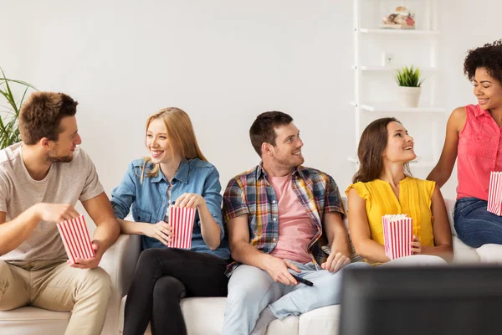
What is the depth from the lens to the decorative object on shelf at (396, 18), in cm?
478.5
